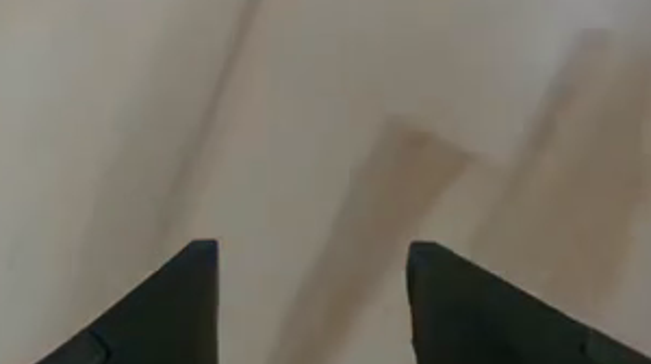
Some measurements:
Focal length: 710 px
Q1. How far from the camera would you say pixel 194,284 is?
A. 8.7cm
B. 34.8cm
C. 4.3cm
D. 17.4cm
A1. A

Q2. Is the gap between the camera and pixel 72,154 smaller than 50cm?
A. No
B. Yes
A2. B

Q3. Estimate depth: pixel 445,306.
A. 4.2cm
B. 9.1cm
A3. B

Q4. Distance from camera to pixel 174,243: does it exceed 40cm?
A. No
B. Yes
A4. A

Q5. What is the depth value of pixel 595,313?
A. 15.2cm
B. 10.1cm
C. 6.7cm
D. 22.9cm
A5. D

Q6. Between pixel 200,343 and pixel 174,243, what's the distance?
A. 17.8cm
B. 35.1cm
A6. A

